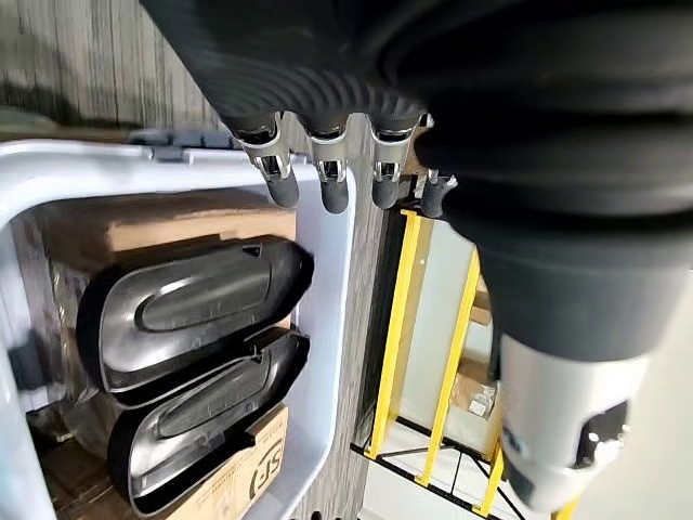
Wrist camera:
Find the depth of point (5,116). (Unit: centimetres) 40.2 centimetres
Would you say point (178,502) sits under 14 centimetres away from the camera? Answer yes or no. no
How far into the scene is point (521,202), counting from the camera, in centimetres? 5.4 centimetres
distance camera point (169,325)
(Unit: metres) 0.301 metres
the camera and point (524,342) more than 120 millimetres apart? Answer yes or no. no
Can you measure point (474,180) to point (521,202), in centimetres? 1.0 centimetres
